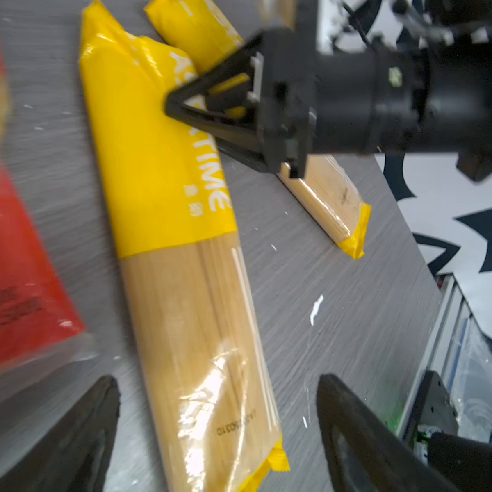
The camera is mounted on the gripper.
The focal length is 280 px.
Input: In this wrist-cam shot, is the yellow spaghetti pack at (190,23) on the left or the right side of the fingers?
Output: left
Input: How far ahead of the fingertips, along the approach axis, is the yellow spaghetti pack at (190,23)?
Output: 8.6 in
Input: The yellow spaghetti pack at (190,23): how far above or below the gripper axis, as the wrist camera sees it?
Output: up: 5.3 in
